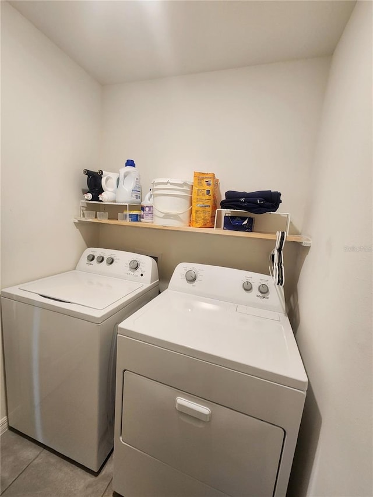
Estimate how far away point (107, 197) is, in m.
1.462
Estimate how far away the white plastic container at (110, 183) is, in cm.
149.4
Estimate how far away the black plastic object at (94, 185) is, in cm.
151.9
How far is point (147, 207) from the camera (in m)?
1.412
